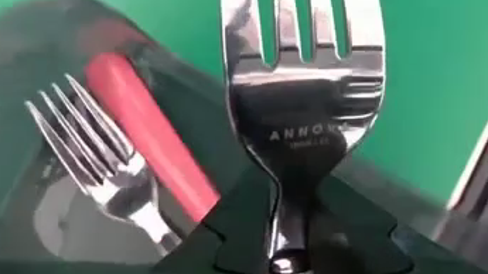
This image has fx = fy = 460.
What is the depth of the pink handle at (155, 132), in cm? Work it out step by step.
Actual size ≈ 1.6 cm
Opposite edges: (136, 148), (169, 122)
Size in the image = √((169 - 136)² + (148 - 122)²) = 42 px
Depth = focal length · actual size / size in the image = 460 · 1.6 / 42 = 17.5 cm
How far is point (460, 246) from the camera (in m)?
0.219
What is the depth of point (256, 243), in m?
0.069
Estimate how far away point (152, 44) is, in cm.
19.8
